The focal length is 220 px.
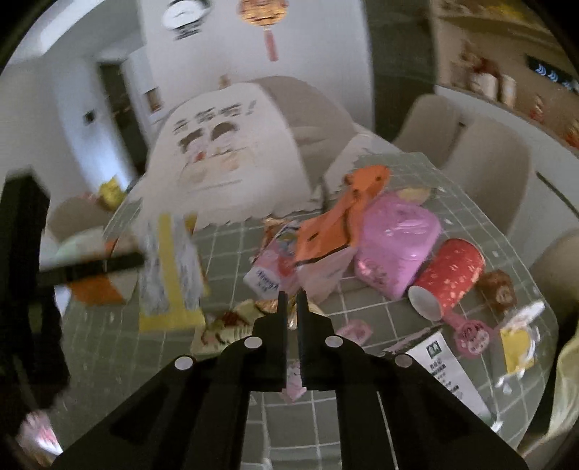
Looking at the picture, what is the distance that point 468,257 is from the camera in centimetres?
18.9

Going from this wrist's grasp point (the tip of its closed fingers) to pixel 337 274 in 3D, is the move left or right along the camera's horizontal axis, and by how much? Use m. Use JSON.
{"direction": "right", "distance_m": 0.044}

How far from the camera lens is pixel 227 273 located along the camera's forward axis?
0.314 meters

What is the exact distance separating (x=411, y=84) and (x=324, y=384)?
1.712 metres

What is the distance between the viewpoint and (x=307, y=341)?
0.270 feet

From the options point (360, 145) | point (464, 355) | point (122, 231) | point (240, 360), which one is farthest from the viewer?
point (360, 145)

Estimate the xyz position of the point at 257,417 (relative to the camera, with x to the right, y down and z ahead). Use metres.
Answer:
(-0.033, 0.174, 0.171)

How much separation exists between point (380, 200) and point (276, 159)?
22.7 cm

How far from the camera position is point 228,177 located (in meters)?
0.399

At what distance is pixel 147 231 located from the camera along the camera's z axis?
0.599 ft

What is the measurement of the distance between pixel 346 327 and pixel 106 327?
37.4cm

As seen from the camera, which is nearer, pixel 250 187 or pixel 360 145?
pixel 250 187

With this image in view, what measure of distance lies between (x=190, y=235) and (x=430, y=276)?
24.1 centimetres

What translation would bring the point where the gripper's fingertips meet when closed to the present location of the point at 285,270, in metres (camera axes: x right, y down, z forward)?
(-0.006, -0.002, 0.148)

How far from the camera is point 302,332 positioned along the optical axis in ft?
0.289

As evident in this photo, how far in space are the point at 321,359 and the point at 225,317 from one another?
0.189m

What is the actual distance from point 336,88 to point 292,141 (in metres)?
1.744

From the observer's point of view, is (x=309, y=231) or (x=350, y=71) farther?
(x=350, y=71)

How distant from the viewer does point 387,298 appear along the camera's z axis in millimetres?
247

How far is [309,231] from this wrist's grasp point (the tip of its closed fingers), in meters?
0.086

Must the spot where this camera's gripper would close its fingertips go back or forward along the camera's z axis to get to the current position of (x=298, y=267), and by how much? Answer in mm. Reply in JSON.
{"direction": "forward", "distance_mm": 74}

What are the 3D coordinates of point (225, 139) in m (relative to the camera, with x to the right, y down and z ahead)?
(-0.124, -0.199, 0.386)

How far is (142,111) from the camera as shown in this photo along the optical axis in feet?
8.586

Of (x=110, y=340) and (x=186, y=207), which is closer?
(x=110, y=340)

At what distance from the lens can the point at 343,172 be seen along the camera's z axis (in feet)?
1.521

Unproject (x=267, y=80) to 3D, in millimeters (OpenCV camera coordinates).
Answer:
(-60, -445, 492)

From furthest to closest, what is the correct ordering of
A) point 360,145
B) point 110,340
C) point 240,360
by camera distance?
point 360,145
point 110,340
point 240,360
